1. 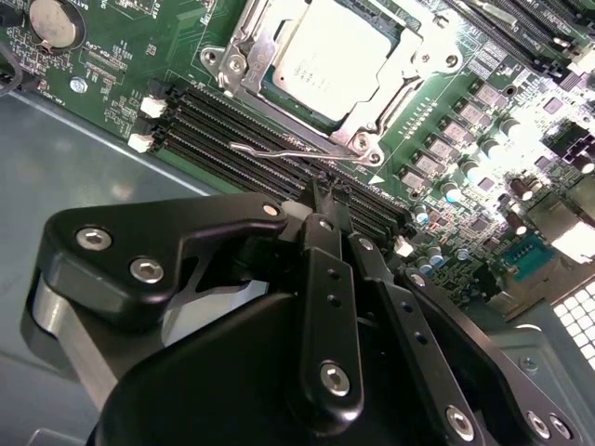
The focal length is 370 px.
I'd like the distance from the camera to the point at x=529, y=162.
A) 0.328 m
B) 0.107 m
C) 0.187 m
C

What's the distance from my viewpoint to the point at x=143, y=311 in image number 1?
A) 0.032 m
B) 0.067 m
B

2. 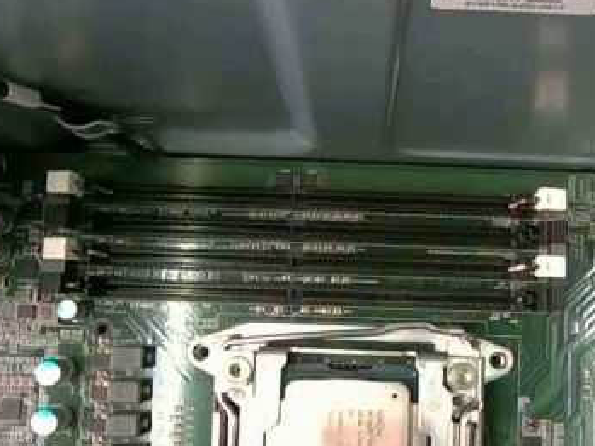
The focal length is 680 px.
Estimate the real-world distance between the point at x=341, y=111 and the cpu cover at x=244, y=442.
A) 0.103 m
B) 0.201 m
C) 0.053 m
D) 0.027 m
A

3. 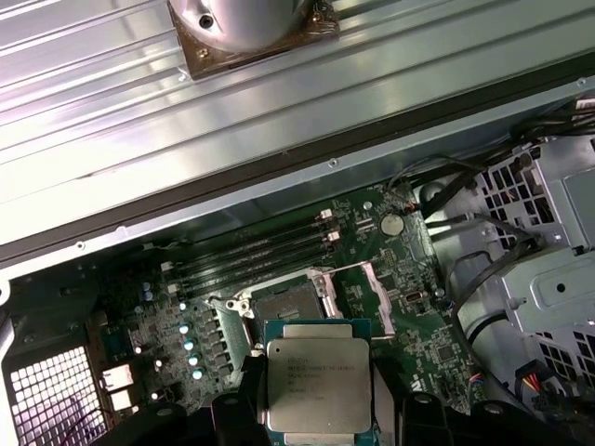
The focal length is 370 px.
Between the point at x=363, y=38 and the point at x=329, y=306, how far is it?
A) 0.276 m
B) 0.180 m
A

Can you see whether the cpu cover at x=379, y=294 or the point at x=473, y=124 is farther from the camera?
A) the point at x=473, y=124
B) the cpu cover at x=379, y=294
B

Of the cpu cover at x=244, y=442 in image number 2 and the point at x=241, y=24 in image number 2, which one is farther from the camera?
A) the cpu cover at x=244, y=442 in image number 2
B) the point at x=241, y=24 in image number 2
A

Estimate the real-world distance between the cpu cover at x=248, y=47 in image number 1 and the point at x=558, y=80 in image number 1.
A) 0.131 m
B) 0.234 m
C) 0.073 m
A

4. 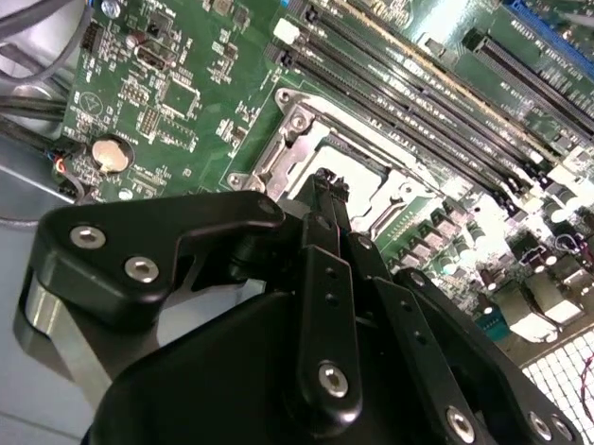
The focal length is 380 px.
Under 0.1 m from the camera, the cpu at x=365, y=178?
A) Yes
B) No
B

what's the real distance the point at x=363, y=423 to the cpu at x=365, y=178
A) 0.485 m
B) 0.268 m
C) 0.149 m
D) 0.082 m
C

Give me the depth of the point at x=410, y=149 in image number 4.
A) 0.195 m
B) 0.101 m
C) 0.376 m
A

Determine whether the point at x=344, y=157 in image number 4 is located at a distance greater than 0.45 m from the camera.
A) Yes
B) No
B

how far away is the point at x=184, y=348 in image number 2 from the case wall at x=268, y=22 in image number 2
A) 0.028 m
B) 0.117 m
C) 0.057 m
B

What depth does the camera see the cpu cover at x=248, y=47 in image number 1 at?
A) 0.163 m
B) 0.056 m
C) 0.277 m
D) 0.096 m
A

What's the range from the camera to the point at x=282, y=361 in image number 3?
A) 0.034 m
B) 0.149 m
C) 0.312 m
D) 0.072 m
B

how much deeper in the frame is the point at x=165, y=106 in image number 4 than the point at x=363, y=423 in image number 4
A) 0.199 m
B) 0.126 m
B

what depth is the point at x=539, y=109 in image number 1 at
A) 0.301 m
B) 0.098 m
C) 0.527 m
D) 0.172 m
D

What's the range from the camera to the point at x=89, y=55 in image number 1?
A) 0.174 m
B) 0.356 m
A

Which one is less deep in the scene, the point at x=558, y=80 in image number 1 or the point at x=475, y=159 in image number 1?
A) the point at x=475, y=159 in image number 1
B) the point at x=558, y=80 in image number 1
B

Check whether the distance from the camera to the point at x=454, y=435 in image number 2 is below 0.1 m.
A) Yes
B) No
B

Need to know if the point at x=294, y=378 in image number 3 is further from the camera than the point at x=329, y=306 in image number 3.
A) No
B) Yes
A

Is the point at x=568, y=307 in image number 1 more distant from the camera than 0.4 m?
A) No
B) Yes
A

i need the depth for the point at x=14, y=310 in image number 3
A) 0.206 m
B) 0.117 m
A

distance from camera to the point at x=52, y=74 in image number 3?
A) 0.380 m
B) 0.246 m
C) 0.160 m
A

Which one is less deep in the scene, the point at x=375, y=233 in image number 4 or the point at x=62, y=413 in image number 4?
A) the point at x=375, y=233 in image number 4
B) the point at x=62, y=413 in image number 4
B

